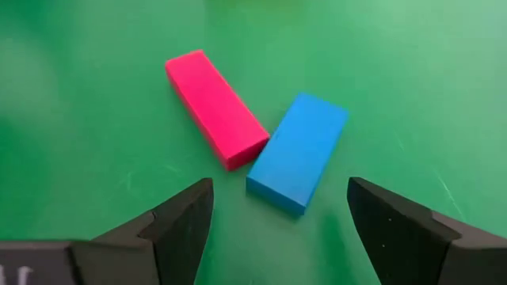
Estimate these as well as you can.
**Question:** What's the remaining forward stroke to the pink-red bar at 215,107?
**Answer:** The pink-red bar at 215,107 lies ahead of the gripper tips, along the gripper axis, by 37 mm.

**Question:** Measure the gap from the fingertips to the blue bar at 299,152.
**Answer:** Measured at the fingertips, my distance to the blue bar at 299,152 is 22 mm.

**Question:** What lateral offset separates the pink-red bar at 215,107 from the gripper's fingertips?
**Answer:** The lateral offset of the pink-red bar at 215,107 from the gripper fingertips is 31 mm to the left.

